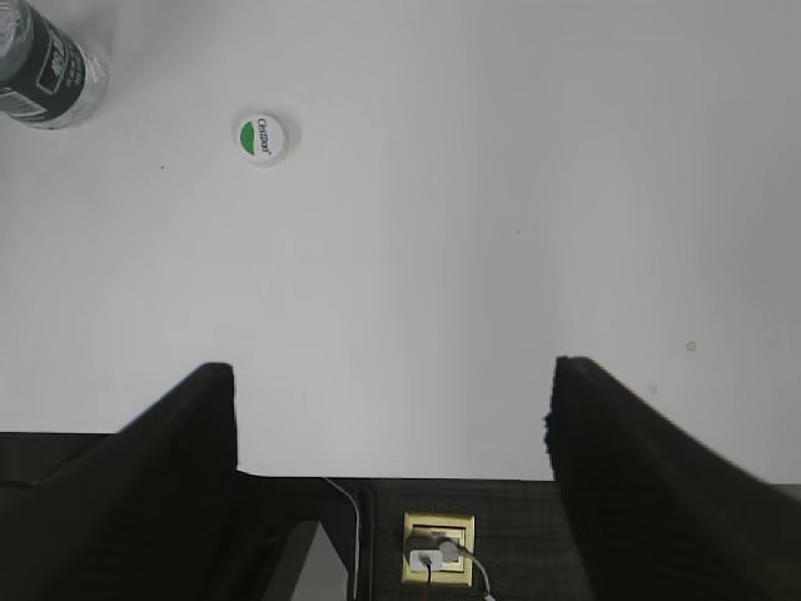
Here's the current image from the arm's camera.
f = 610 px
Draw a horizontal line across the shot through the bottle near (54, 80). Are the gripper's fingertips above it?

no

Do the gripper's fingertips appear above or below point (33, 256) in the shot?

below

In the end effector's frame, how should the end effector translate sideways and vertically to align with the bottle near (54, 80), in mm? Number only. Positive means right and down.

(-184, -31)

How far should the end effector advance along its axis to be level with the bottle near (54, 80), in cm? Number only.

26.1

